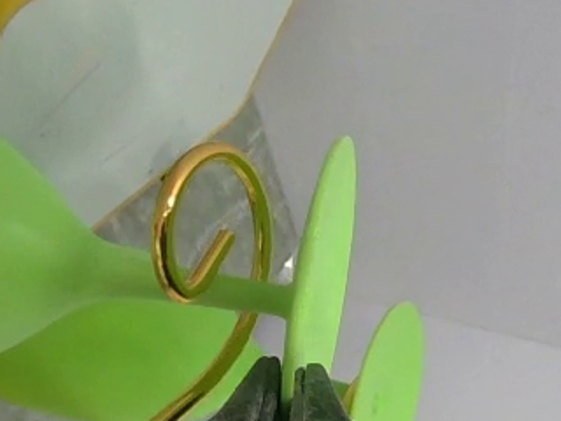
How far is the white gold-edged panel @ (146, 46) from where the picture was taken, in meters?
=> It's roughly 0.332m from the lens.
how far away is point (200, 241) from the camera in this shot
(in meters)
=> 0.600m or so.
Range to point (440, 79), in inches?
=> Roughly 20.8in.
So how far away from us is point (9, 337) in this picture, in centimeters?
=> Somewhere near 16.0cm.
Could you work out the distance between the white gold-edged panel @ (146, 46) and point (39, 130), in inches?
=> About 2.7in, straight-line.
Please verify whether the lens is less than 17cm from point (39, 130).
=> no
